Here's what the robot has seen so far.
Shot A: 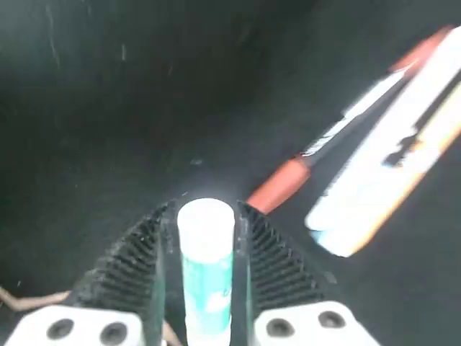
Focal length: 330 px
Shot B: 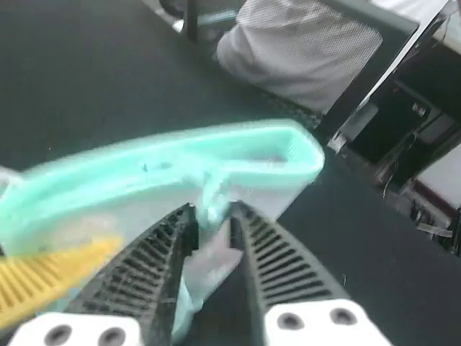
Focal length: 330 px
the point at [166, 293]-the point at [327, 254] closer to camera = point at [166, 293]
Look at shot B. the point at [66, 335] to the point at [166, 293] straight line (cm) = 2.6
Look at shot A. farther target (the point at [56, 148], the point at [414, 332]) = point at [414, 332]
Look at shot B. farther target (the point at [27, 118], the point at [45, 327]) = point at [27, 118]
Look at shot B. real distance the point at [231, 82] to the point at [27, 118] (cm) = 30.1
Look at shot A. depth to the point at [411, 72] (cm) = 19.7
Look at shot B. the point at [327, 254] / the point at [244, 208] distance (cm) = 29.5
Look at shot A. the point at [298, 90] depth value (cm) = 19.3
